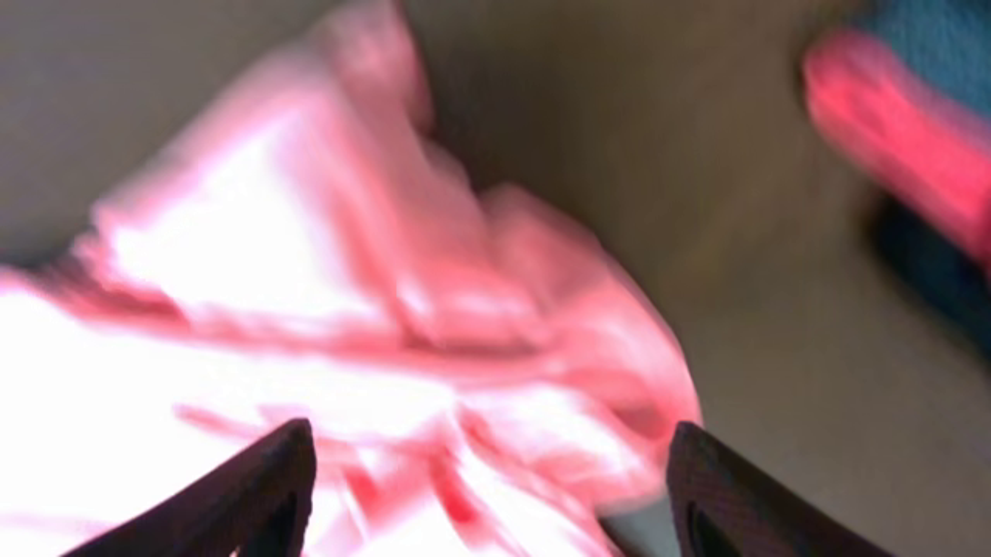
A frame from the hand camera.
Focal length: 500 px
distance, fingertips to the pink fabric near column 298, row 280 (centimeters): 10
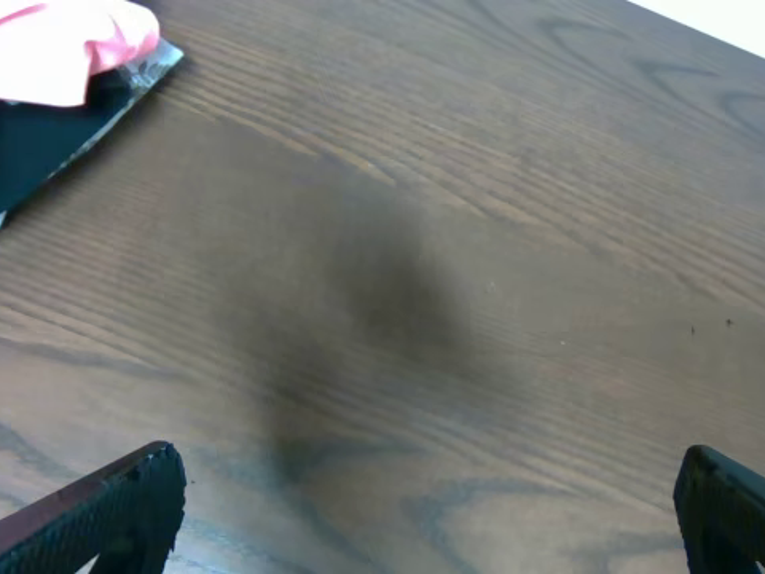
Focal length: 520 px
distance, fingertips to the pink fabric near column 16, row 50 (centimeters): 31
